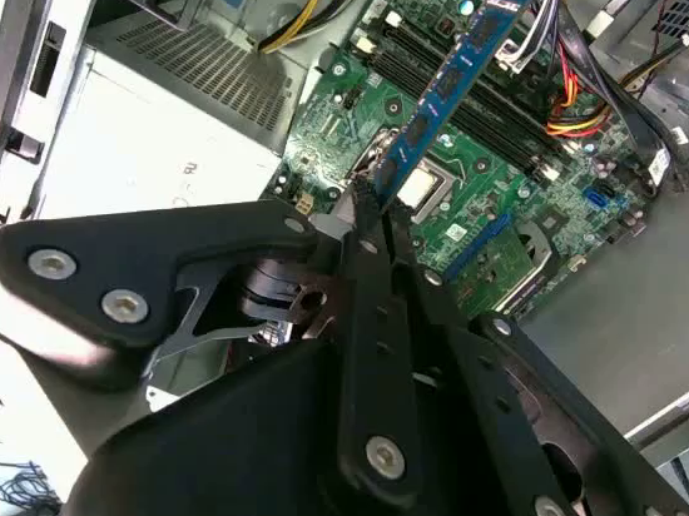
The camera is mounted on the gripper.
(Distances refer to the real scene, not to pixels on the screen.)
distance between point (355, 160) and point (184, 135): 17.0 centimeters
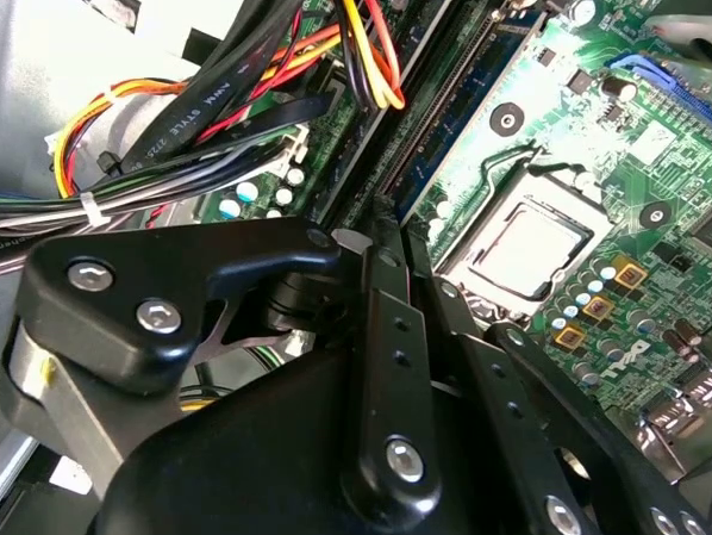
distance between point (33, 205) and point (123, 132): 8.7 centimeters
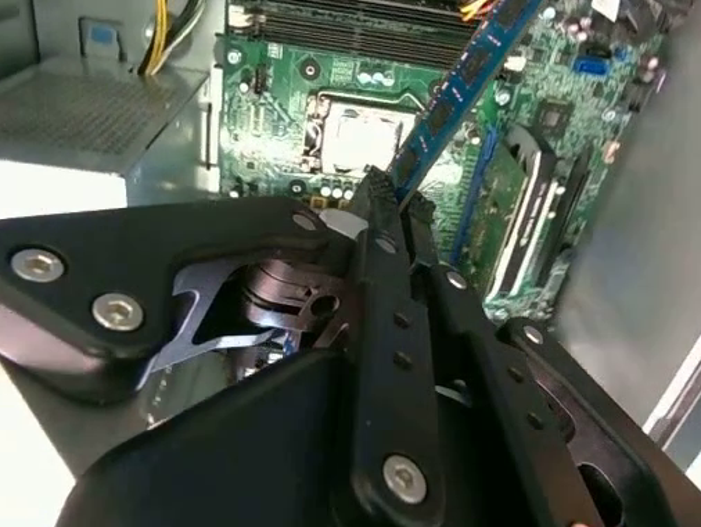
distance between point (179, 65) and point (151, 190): 12.2 centimeters
